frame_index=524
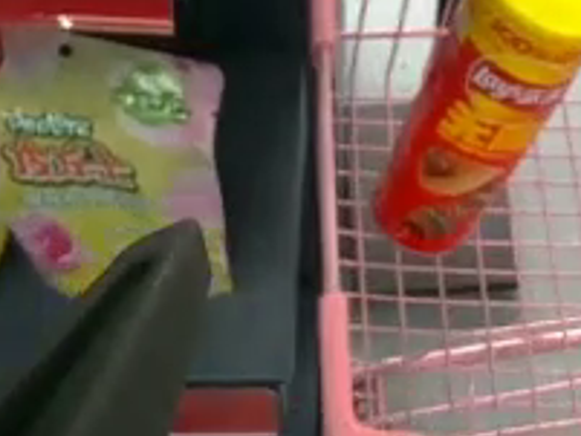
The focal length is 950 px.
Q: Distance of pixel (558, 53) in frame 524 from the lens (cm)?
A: 42
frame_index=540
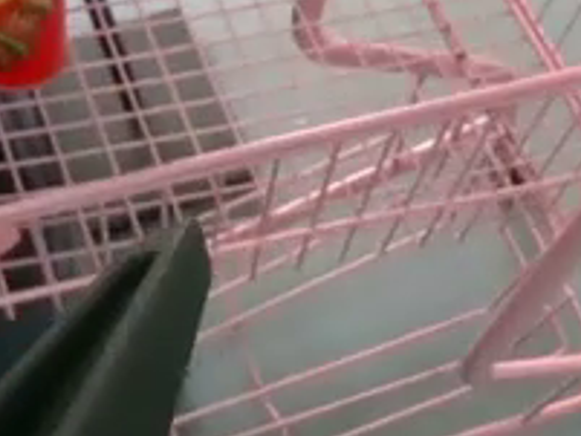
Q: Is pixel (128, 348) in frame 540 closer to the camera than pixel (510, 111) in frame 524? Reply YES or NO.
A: YES
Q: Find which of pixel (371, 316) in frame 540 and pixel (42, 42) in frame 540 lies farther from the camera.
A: pixel (371, 316) in frame 540
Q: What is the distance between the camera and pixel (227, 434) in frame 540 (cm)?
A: 109
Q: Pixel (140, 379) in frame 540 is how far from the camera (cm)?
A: 9
